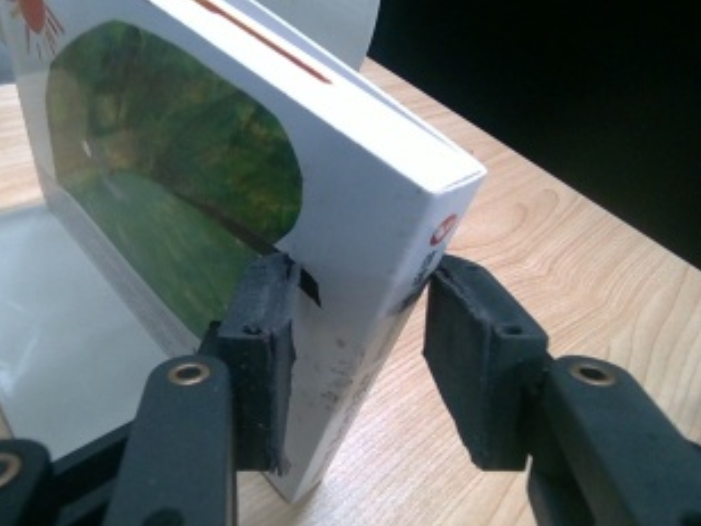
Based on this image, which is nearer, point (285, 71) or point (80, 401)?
point (285, 71)

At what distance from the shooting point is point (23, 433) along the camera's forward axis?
14.9cm

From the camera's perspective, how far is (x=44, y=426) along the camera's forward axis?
0.152 meters

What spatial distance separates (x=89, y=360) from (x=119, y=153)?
0.078 m

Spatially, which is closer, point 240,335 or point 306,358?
point 240,335

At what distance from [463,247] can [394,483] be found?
0.151m

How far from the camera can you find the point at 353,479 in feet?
0.569

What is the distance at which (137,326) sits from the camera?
0.621 feet

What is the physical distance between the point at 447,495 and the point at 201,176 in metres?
0.143

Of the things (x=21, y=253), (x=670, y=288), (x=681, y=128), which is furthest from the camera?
(x=681, y=128)

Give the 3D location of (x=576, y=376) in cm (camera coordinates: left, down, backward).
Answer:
(-3.1, 1.6, -7.1)

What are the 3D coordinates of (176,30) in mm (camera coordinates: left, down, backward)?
(33, -44, -92)

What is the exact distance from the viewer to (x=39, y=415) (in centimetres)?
15.5

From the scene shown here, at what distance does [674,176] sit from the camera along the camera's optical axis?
24.07 inches

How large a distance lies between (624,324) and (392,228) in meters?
0.252

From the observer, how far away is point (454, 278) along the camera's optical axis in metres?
0.090

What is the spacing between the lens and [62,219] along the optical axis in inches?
8.28
